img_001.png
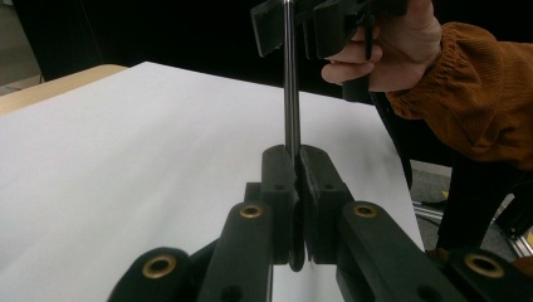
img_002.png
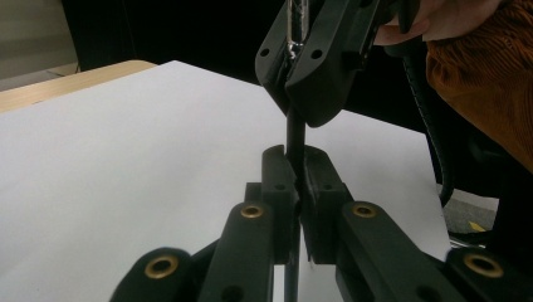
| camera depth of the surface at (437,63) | 21.2 centimetres. |
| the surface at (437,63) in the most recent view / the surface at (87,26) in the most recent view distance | 130.8 centimetres. |
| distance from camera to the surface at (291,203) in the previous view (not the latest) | 8.0 centimetres. |
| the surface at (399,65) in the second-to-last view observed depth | 26.5 centimetres. |
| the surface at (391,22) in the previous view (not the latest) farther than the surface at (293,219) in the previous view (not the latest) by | 15.2 centimetres. |
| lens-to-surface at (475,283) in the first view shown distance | 5.1 centimetres. |
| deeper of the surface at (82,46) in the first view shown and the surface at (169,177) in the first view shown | The surface at (82,46) in the first view shown. |
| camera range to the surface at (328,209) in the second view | 7.6 centimetres. |
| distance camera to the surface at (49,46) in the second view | 135.5 centimetres. |
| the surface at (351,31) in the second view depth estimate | 8.1 centimetres. |
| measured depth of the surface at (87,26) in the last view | 109.5 centimetres. |
